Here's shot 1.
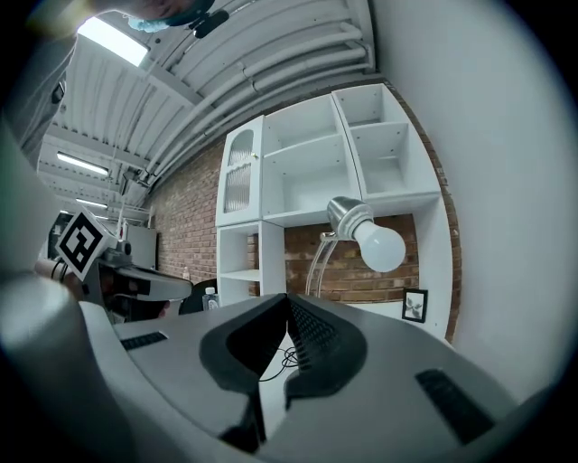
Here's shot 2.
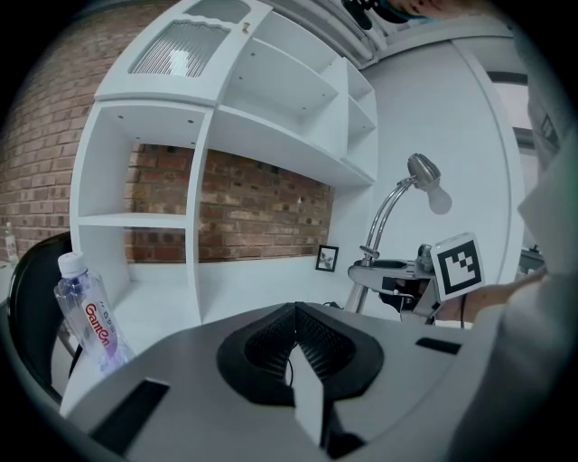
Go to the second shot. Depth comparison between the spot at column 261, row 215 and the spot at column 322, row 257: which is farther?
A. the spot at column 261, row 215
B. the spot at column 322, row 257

B. the spot at column 322, row 257

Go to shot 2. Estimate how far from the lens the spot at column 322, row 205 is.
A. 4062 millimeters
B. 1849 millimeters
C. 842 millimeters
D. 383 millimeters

C. 842 millimeters

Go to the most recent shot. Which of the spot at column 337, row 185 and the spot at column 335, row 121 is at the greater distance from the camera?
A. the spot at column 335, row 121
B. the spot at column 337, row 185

B. the spot at column 337, row 185

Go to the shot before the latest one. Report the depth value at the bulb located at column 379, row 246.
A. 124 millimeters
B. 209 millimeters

A. 124 millimeters

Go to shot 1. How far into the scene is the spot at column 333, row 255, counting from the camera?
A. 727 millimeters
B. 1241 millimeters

A. 727 millimeters

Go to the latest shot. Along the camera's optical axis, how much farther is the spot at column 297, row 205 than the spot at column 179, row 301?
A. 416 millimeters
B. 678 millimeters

A. 416 millimeters

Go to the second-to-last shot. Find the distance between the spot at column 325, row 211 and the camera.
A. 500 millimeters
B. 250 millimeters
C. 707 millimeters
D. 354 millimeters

A. 500 millimeters

